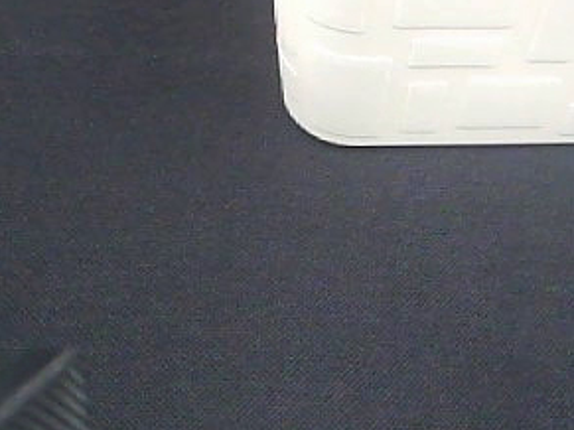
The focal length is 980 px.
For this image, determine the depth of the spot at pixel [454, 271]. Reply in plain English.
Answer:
About 400 mm.
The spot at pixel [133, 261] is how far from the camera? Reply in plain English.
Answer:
Estimated at 401 mm.
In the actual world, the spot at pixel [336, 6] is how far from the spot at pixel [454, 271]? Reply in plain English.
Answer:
Estimated: 119 mm.
